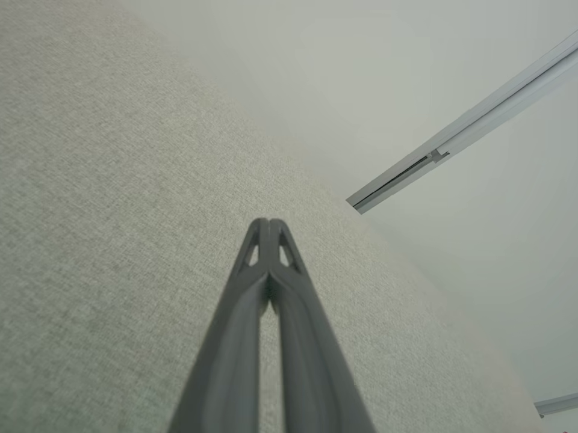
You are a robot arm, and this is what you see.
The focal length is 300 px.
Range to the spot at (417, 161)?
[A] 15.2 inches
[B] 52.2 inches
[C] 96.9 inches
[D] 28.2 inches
D
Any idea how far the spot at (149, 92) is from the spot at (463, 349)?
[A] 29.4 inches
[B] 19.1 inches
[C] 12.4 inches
B
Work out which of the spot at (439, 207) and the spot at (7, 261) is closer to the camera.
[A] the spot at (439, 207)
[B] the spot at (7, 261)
B
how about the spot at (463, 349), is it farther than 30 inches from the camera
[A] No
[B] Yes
A
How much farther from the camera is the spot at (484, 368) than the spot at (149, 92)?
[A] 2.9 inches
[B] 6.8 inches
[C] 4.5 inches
B
